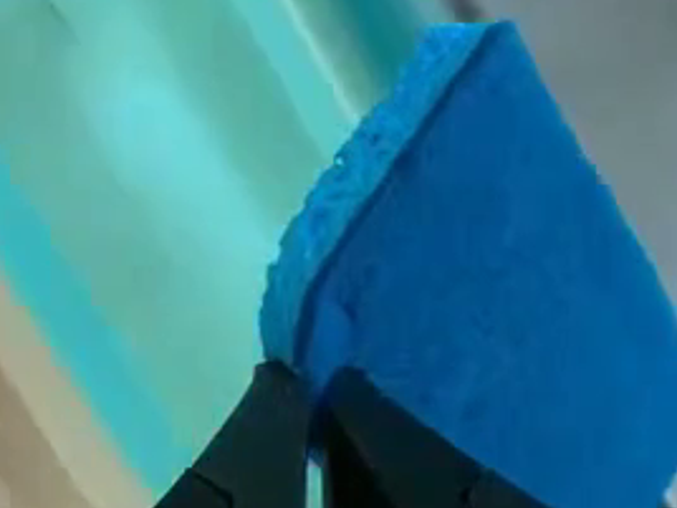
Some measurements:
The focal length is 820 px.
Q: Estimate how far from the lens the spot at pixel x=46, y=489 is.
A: 0.267 m
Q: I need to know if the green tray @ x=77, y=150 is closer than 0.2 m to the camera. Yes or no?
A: No
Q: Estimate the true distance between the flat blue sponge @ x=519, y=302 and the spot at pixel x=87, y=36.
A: 0.221 m
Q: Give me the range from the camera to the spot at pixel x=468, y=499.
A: 0.073 m
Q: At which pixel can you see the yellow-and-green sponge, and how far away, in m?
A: This image doesn't seem to have a yellow-and-green sponge in it.
